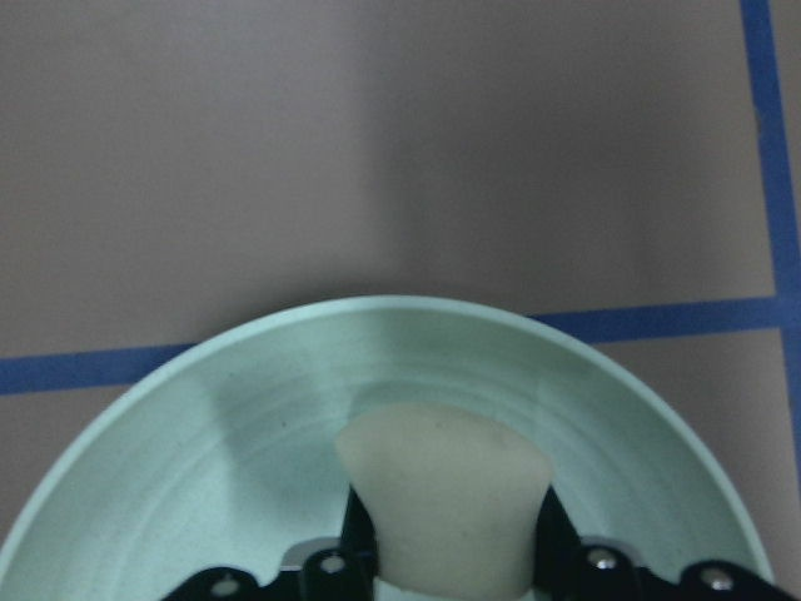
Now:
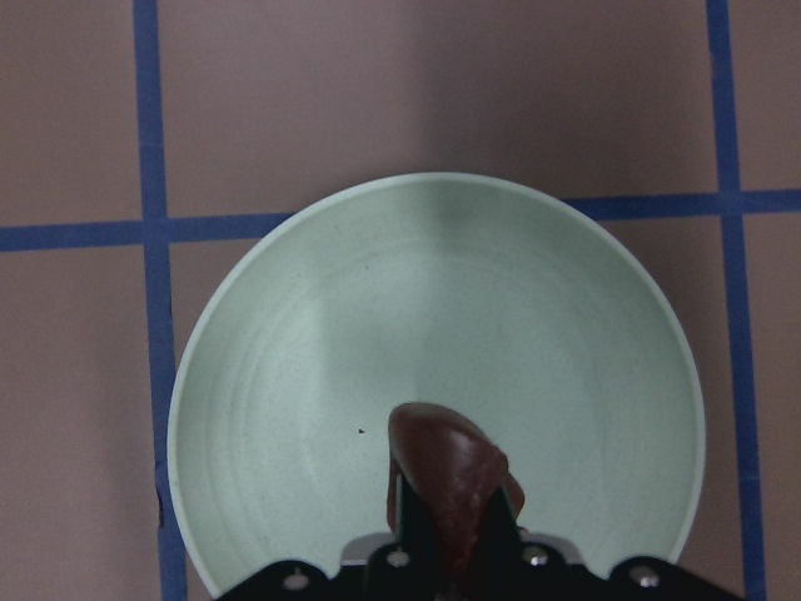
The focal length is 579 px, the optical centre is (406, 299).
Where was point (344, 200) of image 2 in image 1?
[238, 344]
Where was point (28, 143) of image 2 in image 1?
out of view
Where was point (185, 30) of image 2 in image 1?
[20, 88]
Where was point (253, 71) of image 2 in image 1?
[118, 145]
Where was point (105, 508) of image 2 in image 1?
out of view
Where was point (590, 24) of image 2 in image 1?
[591, 71]
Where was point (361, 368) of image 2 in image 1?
hidden
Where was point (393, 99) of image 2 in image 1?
[321, 179]
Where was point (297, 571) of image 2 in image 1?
on the gripper
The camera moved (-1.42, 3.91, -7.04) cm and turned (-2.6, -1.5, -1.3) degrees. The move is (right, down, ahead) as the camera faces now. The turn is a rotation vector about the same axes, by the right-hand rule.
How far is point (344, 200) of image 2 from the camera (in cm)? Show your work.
Match in image 1: (238, 344)
Lens distortion: small
Without the rotation = (238, 344) rotated by (2.6, 1.5, 1.3) degrees = (254, 314)
Parallax in y = 314 - 200 = 114 px
Pixels from centre = 314 - 299 = 15 px
Depth = (focal length · move down - pixels from centre · move ahead) / parallax = (579 · 3.91 - 15 · (-7.04)) / 114 = (2263.89 - (-105.6)) / 114 = 2369.49 / 114 = 20.8 cm
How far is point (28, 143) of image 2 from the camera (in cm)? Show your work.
Match in image 1: out of view, so can't triangulate
Depth by eye ≈ 22.8 cm
